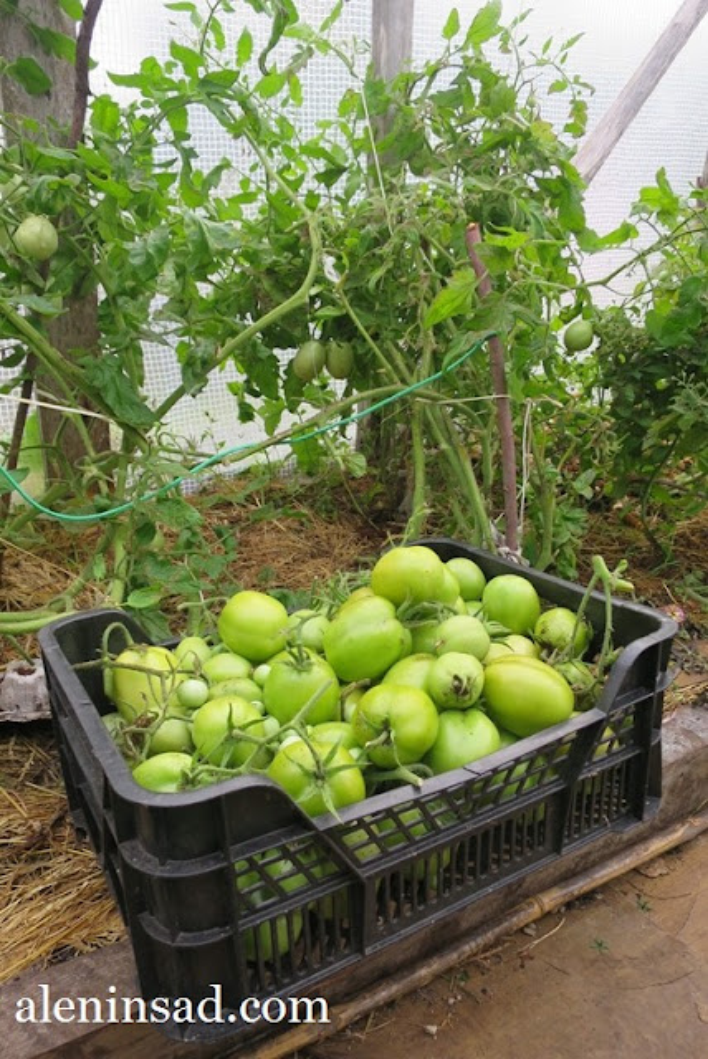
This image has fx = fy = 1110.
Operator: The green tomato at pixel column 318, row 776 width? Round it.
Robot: 7 centimetres
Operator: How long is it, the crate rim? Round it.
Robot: 45 centimetres
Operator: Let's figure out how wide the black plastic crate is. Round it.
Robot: 44 centimetres
